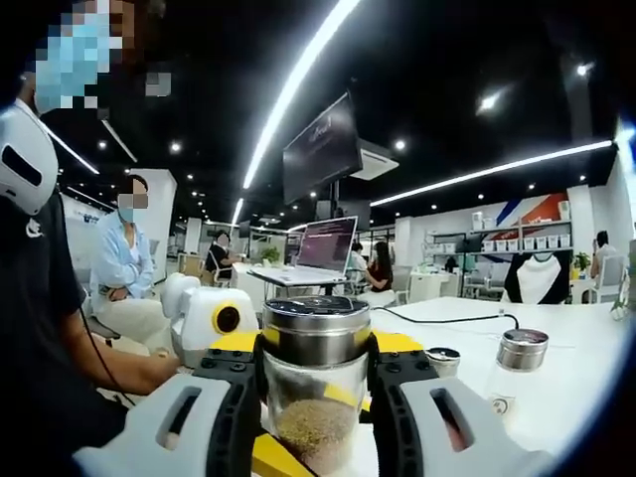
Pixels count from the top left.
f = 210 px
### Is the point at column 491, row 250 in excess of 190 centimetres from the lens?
yes

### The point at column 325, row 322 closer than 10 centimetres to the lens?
yes

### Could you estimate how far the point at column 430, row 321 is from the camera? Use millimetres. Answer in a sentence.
The point at column 430, row 321 is at a depth of 551 millimetres.

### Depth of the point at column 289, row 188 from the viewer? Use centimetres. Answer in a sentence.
Measured from the camera, the point at column 289, row 188 is 103.6 centimetres away.

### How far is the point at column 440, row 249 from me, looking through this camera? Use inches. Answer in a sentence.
The camera is separated from the point at column 440, row 249 by 159.2 inches.

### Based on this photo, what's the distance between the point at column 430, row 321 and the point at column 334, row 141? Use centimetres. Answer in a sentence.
The distance separating the point at column 430, row 321 and the point at column 334, row 141 is roughly 71.3 centimetres.

